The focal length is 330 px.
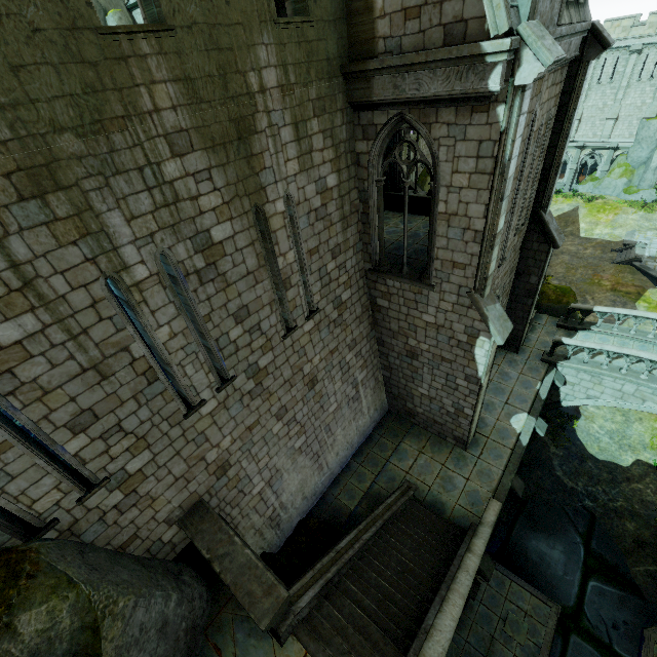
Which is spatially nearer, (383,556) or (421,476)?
(383,556)

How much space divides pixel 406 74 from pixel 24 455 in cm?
1009

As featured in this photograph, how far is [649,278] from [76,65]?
39.6 metres

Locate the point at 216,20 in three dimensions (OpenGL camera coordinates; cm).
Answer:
(-184, 504, -537)

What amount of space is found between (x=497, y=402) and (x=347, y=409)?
24.0ft

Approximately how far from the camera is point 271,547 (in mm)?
11086

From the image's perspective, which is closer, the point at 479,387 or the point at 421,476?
the point at 479,387

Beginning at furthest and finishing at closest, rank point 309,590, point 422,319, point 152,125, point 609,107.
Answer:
point 609,107 → point 422,319 → point 309,590 → point 152,125

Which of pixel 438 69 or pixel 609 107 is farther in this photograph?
pixel 609 107

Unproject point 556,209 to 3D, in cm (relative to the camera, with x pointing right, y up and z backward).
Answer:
(2729, 1417, -3925)

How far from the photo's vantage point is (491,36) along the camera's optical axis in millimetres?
5938

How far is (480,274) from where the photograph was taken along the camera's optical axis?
348 inches

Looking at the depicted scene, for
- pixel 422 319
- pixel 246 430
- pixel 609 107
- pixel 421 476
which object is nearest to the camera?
pixel 246 430

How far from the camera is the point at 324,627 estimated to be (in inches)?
275

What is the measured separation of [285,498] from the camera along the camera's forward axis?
36.2 ft

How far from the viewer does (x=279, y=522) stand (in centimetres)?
1109

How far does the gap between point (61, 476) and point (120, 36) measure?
23.1ft

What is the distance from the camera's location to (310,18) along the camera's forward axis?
6664mm

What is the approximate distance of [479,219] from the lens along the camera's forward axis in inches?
314

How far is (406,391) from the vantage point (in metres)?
13.8

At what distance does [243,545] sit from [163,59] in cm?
933

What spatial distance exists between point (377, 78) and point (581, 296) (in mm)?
31018

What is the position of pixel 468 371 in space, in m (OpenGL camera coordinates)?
(4.66, -1.42, -10.91)
